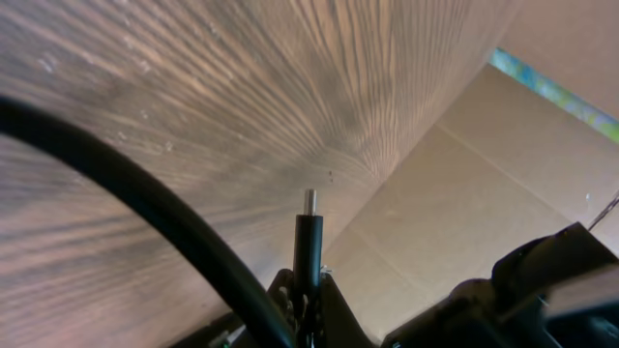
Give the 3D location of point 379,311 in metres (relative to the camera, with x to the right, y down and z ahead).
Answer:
(0.194, 0.385, 0.877)

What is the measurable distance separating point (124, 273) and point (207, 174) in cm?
7.0

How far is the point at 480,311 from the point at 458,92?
0.749 m

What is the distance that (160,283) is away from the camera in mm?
211

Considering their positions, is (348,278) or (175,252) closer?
(175,252)

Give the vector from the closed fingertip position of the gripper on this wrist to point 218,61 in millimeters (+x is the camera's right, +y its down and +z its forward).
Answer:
(-33, -76, 22)

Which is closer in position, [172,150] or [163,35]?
[163,35]

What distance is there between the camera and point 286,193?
0.286m

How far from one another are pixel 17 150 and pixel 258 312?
80 millimetres

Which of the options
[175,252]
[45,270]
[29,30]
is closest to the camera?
[29,30]

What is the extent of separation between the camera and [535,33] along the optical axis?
2.158 feet

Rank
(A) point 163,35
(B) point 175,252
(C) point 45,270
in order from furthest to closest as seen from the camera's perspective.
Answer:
(B) point 175,252, (C) point 45,270, (A) point 163,35

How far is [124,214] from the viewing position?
13.4 centimetres

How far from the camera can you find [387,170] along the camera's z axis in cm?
75.3

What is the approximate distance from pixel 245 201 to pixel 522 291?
0.625ft

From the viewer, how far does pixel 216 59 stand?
0.116 m

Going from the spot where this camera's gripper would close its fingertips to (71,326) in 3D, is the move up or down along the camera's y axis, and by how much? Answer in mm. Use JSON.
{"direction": "down", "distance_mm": 45}

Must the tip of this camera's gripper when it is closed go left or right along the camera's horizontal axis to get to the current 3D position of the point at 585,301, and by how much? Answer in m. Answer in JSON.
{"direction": "right", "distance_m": 0.125}

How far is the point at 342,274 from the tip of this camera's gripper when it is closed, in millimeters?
866

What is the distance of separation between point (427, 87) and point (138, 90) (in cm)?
43.2

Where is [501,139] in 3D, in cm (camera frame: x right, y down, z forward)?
(51.0, -9.3, 83.4)

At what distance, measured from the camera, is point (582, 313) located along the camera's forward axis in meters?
0.137

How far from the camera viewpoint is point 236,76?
130 millimetres

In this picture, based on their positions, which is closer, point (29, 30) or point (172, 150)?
point (29, 30)

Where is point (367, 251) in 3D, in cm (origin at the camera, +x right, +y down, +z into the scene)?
(16.2, 22.2, 90.1)

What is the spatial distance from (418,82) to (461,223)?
1.932 ft

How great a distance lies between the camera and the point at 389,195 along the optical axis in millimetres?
902
